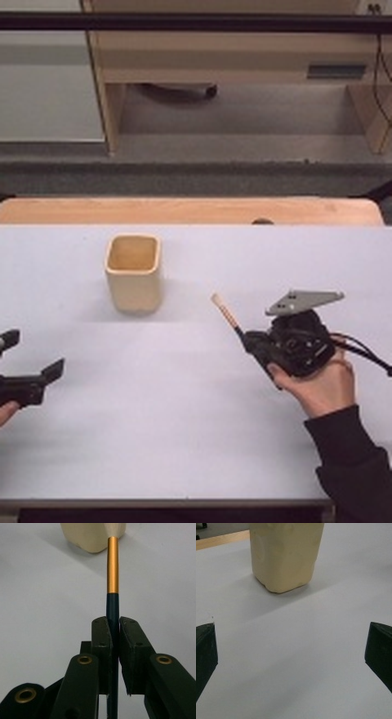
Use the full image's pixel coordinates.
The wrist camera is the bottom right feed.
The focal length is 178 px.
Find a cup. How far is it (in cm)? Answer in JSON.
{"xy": [285, 554], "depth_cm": 22.1}
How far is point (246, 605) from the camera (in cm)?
25.7
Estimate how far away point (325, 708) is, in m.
0.17
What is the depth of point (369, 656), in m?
0.09
